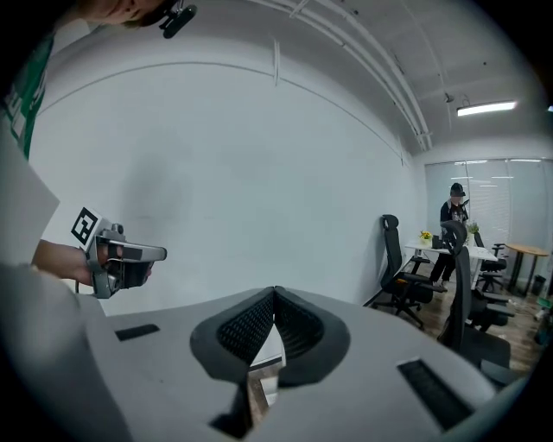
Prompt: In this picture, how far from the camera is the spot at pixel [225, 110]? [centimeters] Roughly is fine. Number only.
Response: 54

